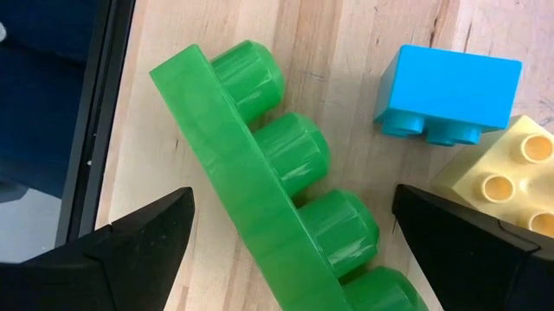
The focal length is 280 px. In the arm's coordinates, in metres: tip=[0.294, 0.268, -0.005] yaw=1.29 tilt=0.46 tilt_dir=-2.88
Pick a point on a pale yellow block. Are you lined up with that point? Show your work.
Pale yellow block: pixel (502, 174)
Going straight down, the gripper lands at: (303, 202)
Gap right in the picture ≈ 0.061 m
Gap up in the picture ≈ 0.012 m
Picture right, in the arm's axes = (cos(yaw), sin(yaw)) = (cos(1.29), sin(1.29)) = (0.277, 0.961)
Picture up, in the arm's axes = (-sin(yaw), cos(yaw)) = (-0.961, 0.277)
Move = gap right × picture right + gap up × picture up = 0.061 × (0.277, 0.961) + 0.012 × (-0.961, 0.277) = (0.005, 0.062) m
Target = tip + move = (0.294, 0.268) + (0.005, 0.062) = (0.299, 0.330) m
Length of the move = √(0.005² + 0.062²) = 0.062 m
Lined up (within 0.02 m)? 0.062 ≥ 0.02, so no
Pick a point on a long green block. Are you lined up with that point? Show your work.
Long green block: pixel (277, 199)
Going straight down, the gripper lands at: (303, 202)
Gap right in the picture ≈ -0.003 m
Gap up in the picture ≈ 0.005 m
Picture right, in the arm's axes = (cos(yaw), sin(yaw)) = (cos(1.29), sin(1.29)) = (0.277, 0.961)
Picture up, in the arm's axes = (-sin(yaw), cos(yaw)) = (-0.961, 0.277)
Move = gap right × picture right + gap up × picture up = -0.003 × (0.277, 0.961) + 0.005 × (-0.961, 0.277) = (-0.006, -0.001) m
Target = tip + move = (0.294, 0.268) + (-0.006, -0.001) = (0.288, 0.267) m
Length of the move = √((-0.006)² + (-0.001)²) = 0.006 m
Lined up (within 0.02 m)? 0.006 < 0.02, so yes
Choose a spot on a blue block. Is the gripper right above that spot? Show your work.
Blue block: pixel (446, 96)
Going straight down, the gripper lands at: (303, 202)
Gap right in the picture ≈ 0.042 m
Gap up in the picture ≈ 0.033 m
Picture right, in the arm's axes = (cos(yaw), sin(yaw)) = (cos(1.29), sin(1.29)) = (0.277, 0.961)
Picture up, in the arm's axes = (-sin(yaw), cos(yaw)) = (-0.961, 0.277)
Move = gap right × picture right + gap up × picture up = 0.042 × (0.277, 0.961) + 0.033 × (-0.961, 0.277) = (-0.020, 0.050) m
Target = tip + move = (0.294, 0.268) + (-0.020, 0.050) = (0.274, 0.318) m
Length of the move = √((-0.020)² + 0.050²) = 0.054 m
Lined up (within 0.02 m)? 0.054 ≥ 0.02, so no
